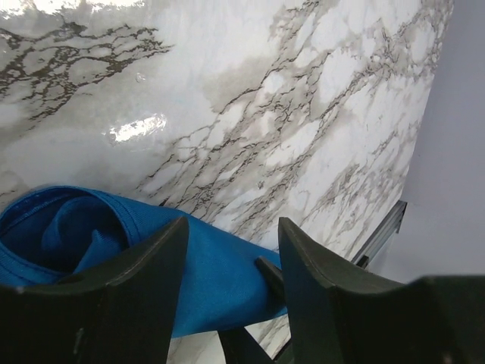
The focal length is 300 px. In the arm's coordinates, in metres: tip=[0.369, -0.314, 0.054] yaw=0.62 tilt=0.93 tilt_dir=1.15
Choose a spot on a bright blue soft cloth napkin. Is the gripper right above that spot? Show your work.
Bright blue soft cloth napkin: at (59, 231)
Spot straight below the gripper: (187, 200)
Gap right in the image: about -0.067 m
Gap up in the image: about 0.017 m, ignoring height (the point only appears below the landing spot because of the viewpoint)
Image right, in the arm's axes = (cos(yaw), sin(yaw)) = (cos(0.62), sin(0.62)) = (0.814, 0.581)
Image up, in the arm's axes = (-sin(yaw), cos(yaw)) = (-0.581, 0.814)
Move = gap right * image right + gap up * image up = -0.067 * (0.814, 0.581) + 0.017 * (-0.581, 0.814) = (-0.064, -0.025) m
New position = tip + move = (0.369, -0.314) + (-0.064, -0.025) = (0.305, -0.339) m
Distance to move = sqrt((-0.064)^2 + (-0.025)^2) = 0.069 m
Lined up (within 0.02 m)? 0.069 >= 0.02, so no
